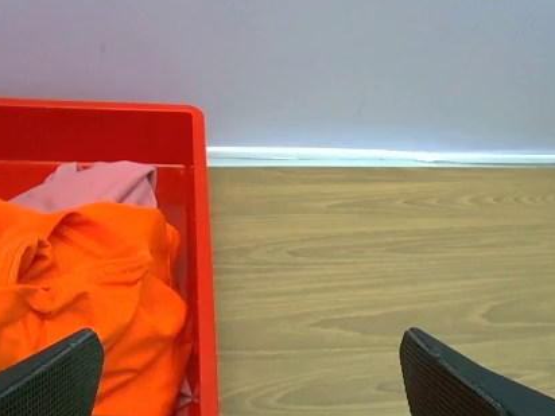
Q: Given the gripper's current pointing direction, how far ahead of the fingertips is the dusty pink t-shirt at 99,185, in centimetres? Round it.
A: 27 centimetres
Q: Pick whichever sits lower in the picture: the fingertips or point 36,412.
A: point 36,412
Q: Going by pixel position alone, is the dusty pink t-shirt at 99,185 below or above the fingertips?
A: above
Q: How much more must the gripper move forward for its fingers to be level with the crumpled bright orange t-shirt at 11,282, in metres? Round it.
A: 0.11 metres
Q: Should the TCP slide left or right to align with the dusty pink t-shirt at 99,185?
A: left
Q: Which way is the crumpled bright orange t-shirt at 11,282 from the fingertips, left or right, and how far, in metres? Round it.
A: 0.14 metres left
